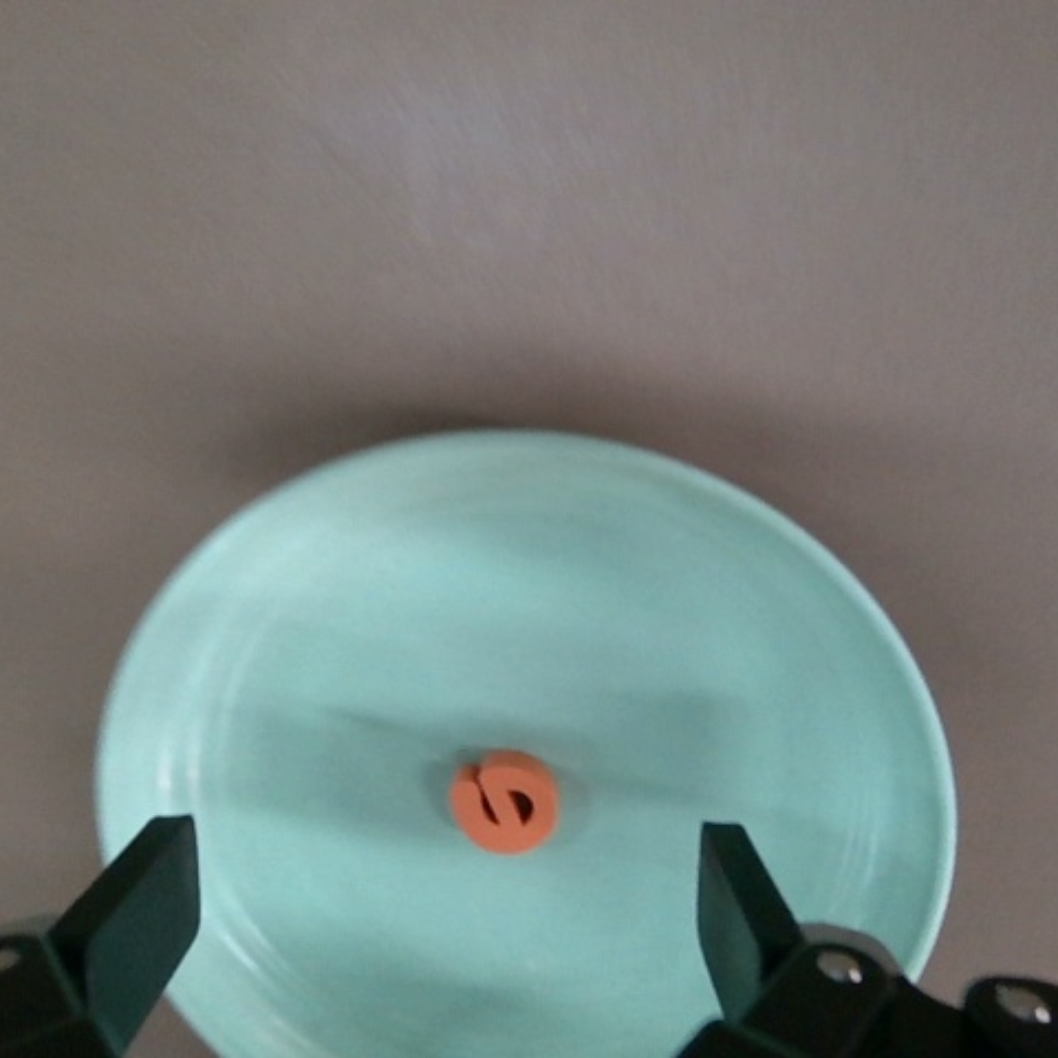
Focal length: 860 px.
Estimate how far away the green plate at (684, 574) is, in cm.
19.3
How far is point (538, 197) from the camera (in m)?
0.18
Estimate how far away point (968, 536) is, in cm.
19.7
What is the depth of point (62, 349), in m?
0.20
